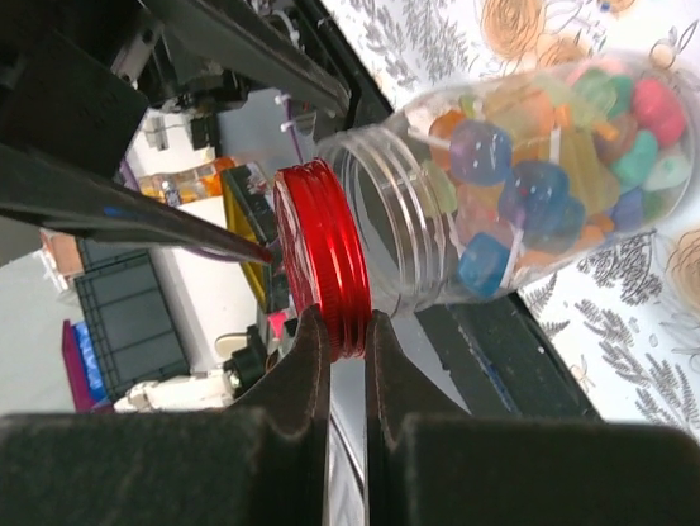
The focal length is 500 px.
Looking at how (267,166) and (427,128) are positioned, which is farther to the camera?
(267,166)

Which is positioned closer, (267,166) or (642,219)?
(642,219)

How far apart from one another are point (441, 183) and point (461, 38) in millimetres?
163

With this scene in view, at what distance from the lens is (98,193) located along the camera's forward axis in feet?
0.467

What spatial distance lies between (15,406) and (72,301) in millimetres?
539

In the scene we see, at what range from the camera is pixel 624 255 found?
22.0 centimetres

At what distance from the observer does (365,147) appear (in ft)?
0.489

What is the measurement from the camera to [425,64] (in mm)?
304

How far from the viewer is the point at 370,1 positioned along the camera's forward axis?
1.103ft

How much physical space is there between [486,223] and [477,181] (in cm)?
1.3

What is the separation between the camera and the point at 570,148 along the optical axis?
150 millimetres

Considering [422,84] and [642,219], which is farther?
[422,84]

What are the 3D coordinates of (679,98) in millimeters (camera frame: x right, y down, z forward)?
(117, -59, 173)

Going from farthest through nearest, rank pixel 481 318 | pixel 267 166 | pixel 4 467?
1. pixel 267 166
2. pixel 481 318
3. pixel 4 467

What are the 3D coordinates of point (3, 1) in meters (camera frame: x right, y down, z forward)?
(-0.098, -0.073, 0.139)

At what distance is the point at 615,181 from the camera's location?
156mm

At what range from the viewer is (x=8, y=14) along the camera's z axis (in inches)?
5.57

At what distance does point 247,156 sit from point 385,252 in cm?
68.0

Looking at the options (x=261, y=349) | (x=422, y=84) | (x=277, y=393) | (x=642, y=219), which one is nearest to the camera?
(x=277, y=393)

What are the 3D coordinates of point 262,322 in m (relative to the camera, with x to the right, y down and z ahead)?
(-0.177, 0.121, 1.016)

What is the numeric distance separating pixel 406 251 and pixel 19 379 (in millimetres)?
2764

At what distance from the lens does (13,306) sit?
249.2 centimetres

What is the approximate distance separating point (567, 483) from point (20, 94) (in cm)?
18.1
